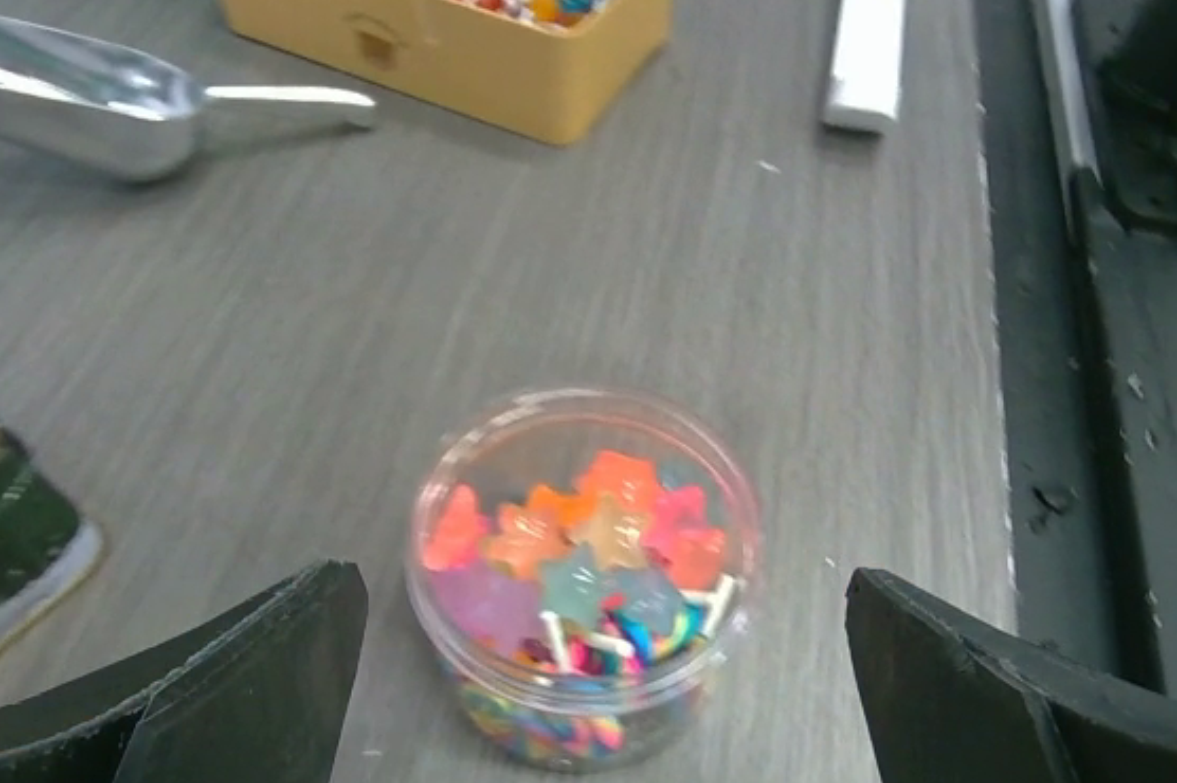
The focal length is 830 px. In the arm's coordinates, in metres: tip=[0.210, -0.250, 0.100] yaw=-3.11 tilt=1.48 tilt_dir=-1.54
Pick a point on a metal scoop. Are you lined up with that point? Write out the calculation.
Metal scoop: at (94, 102)
Spot straight below the gripper: (604, 689)
Gap right in the image ≈ -0.181 m
Gap up in the image ≈ 0.209 m
Image right, in the arm's axes = (cos(yaw), sin(yaw)) = (cos(-3.11), sin(-3.11)) = (-1.000, -0.032)
Image up, in the arm's axes = (-sin(yaw), cos(yaw)) = (0.032, -1.000)
Move = gap right × image right + gap up × image up = -0.181 × (-1.000, -0.032) + 0.209 × (0.032, -1.000) = (0.188, -0.203) m
New position = tip + move = (0.210, -0.250) + (0.188, -0.203) = (0.398, -0.453) m
Length of the move = √(0.188² + (-0.203)²) = 0.277 m
Lined up (within 0.02 m)? 0.277 ≥ 0.02, so no
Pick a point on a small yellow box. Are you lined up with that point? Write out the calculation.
Small yellow box: at (534, 81)
Spot straight below the gripper: (604, 689)
Gap right in the image ≈ -0.029 m
Gap up in the image ≈ 0.259 m
Image right, in the arm's axes = (cos(yaw), sin(yaw)) = (cos(-3.11), sin(-3.11)) = (-1.000, -0.032)
Image up, in the arm's axes = (-sin(yaw), cos(yaw)) = (0.032, -1.000)
Move = gap right × image right + gap up × image up = -0.029 × (-1.000, -0.032) + 0.259 × (0.032, -1.000) = (0.037, -0.258) m
New position = tip + move = (0.210, -0.250) + (0.037, -0.258) = (0.247, -0.508) m
Length of the move = √(0.037² + (-0.258)²) = 0.261 m
Lined up (within 0.02 m)? 0.261 ≥ 0.02, so no
